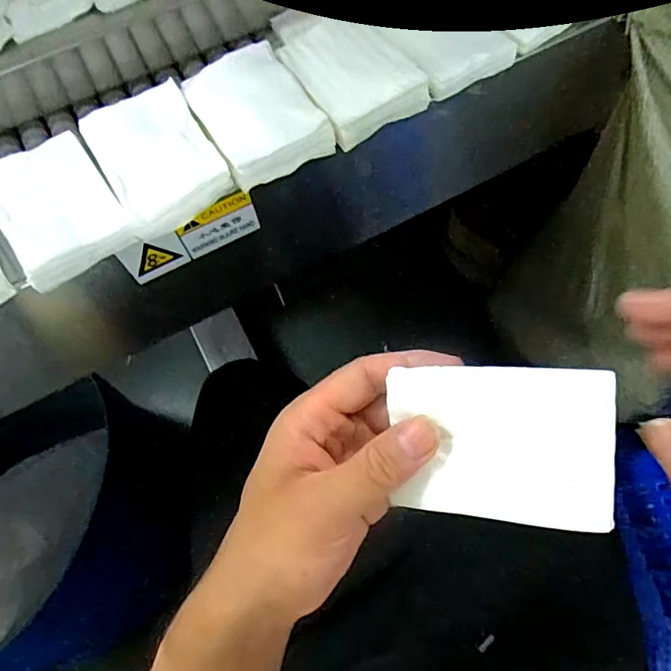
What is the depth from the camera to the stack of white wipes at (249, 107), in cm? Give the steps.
Opposite edges: (222, 56), (294, 171)
Physical size across the line of sight ~ 9.7 cm
Size in pixels = sqrt((294 - 222)**2 + (171 - 56)**2) = 136 px
Focal length ~ 520 px
Distance from the camera = focal length * physical size / size in pixels = 520 * 9.7 / 136 = 37.1 cm
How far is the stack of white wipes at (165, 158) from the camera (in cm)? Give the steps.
Opposite edges: (123, 100), (193, 218)
Physical size across the line of sight ~ 9.7 cm
Size in pixels = sqrt((193 - 123)**2 + (218 - 100)**2) = 137 px
Distance from the camera = focal length * physical size / size in pixels = 520 * 9.7 / 137 = 36.8 cm
